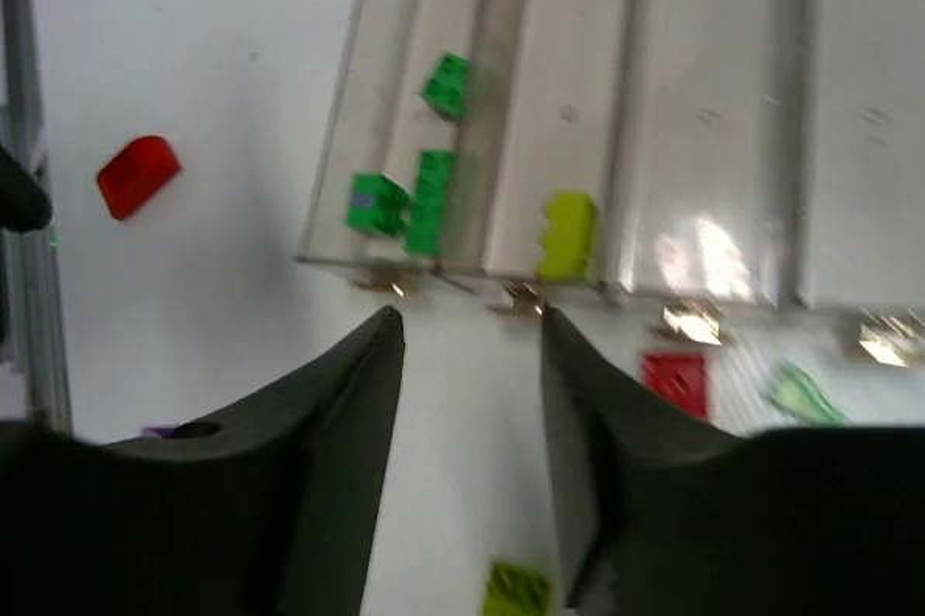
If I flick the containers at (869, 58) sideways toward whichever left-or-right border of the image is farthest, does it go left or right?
Left.
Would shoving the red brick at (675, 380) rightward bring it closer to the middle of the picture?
No.
